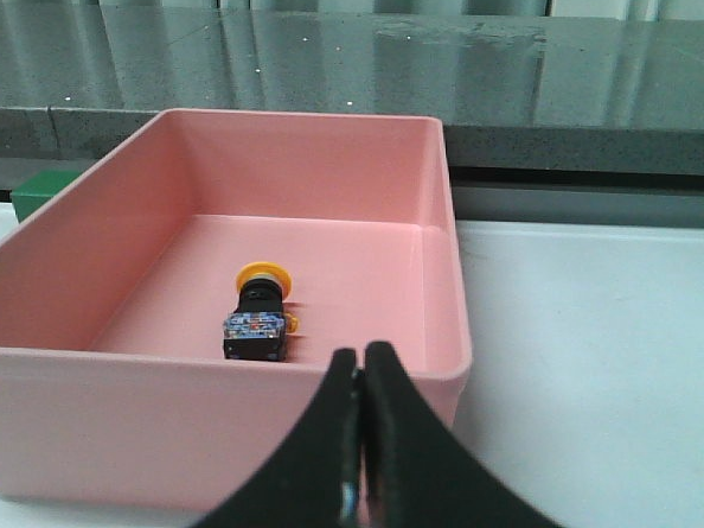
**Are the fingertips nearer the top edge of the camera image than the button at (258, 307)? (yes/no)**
No

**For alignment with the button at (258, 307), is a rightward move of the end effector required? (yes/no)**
No

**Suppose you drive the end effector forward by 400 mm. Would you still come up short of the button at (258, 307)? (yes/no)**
No

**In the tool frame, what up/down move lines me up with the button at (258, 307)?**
105 mm down

